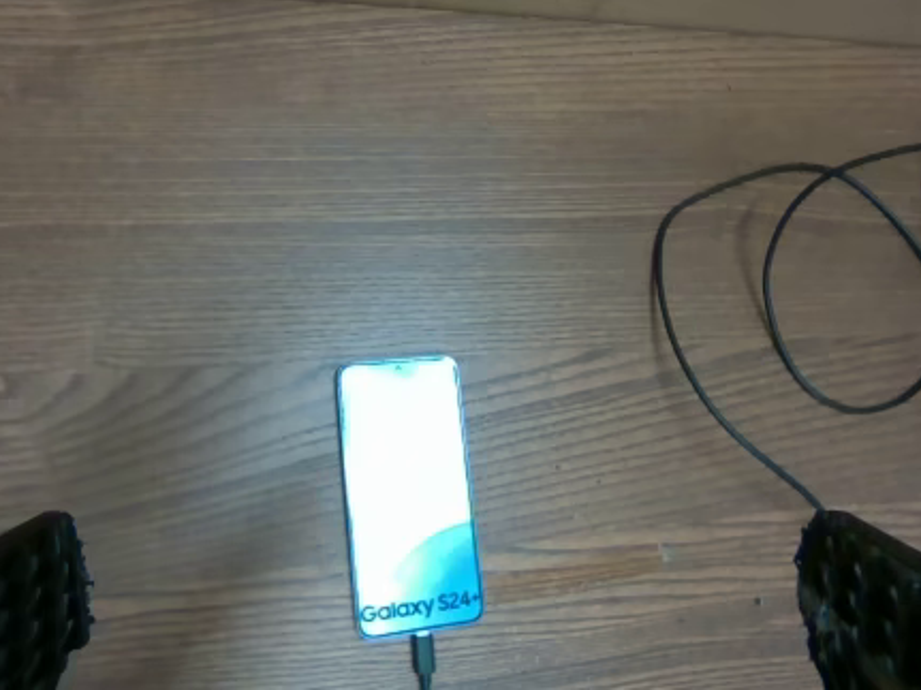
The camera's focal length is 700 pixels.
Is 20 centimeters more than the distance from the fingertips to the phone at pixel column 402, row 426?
no
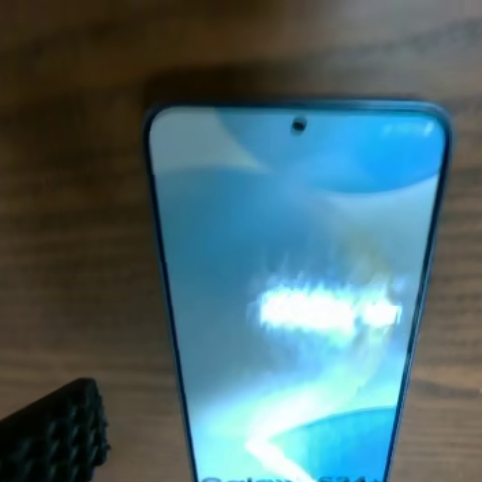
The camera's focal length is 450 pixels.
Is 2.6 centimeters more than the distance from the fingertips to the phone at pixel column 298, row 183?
no
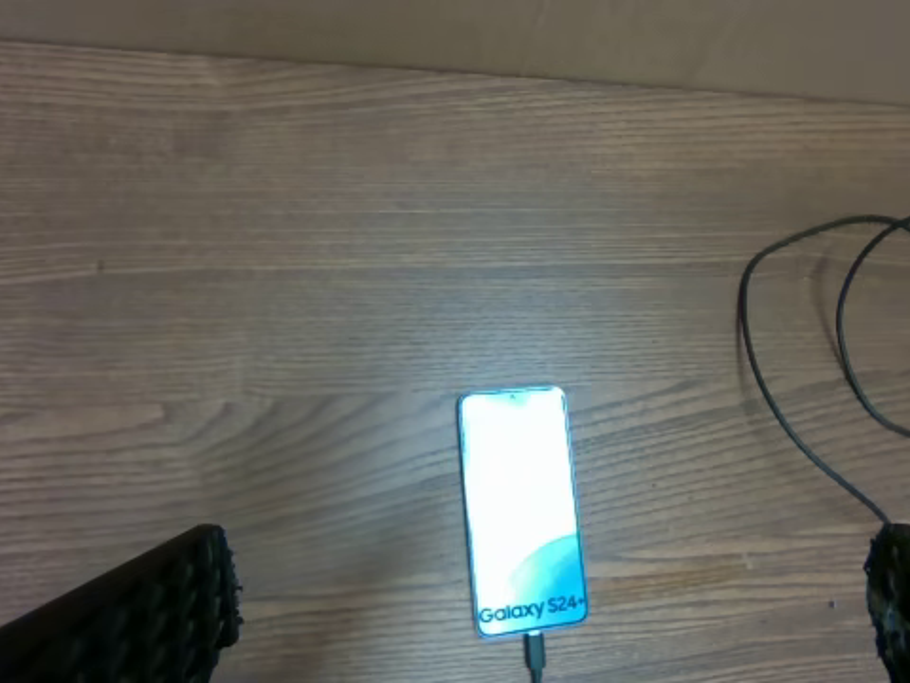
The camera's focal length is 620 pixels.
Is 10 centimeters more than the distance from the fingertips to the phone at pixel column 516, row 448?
no
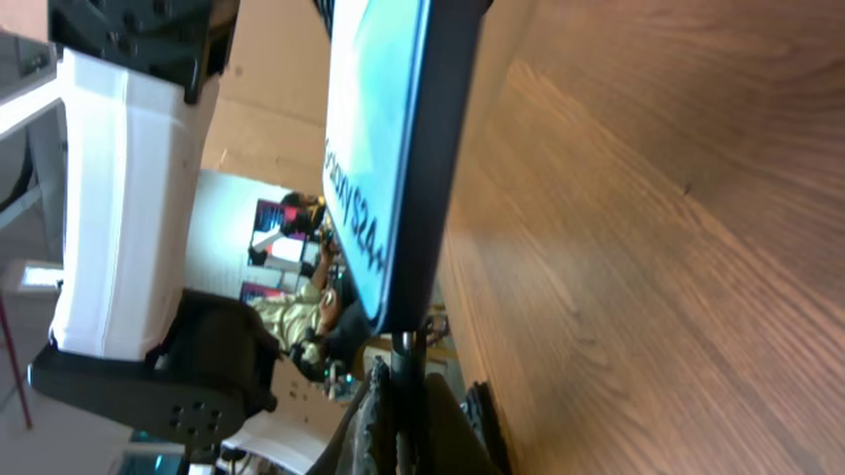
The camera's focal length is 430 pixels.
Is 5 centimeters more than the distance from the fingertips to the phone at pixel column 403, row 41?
no
